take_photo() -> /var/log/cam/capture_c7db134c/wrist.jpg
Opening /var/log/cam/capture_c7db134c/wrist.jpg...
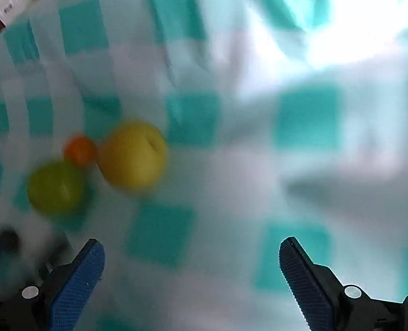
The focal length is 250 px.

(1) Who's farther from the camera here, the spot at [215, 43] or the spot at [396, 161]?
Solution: The spot at [215, 43]
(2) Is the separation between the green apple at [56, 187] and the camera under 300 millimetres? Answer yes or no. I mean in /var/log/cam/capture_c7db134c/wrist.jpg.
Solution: Yes
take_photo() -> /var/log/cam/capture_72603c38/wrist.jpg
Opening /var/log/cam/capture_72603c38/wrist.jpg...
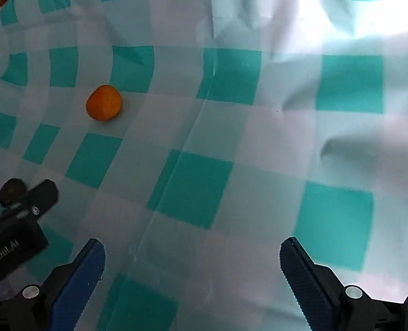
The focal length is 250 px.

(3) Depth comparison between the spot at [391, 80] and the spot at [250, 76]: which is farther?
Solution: The spot at [250, 76]
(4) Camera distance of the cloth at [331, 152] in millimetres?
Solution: 167 millimetres
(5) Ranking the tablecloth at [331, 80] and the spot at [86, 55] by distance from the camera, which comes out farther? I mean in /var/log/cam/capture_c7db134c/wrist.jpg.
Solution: The spot at [86, 55]
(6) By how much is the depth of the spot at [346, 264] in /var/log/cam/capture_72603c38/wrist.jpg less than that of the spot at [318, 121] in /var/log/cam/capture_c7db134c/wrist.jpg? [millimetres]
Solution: 43 millimetres
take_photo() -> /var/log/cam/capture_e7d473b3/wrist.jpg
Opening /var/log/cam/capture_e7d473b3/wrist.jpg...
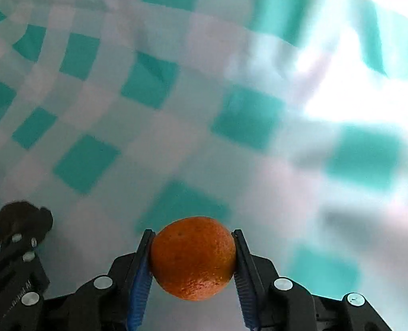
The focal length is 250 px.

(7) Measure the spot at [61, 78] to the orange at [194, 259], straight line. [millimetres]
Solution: 293 millimetres
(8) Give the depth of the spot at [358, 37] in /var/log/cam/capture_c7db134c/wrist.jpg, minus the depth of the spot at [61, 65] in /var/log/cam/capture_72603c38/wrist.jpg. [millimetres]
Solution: -130 millimetres
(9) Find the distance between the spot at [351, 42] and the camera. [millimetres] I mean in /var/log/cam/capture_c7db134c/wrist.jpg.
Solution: 147 millimetres
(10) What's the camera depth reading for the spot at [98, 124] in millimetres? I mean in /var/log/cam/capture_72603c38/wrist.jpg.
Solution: 247 millimetres
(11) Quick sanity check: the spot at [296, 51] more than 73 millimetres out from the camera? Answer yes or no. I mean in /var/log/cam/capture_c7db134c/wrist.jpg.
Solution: Yes
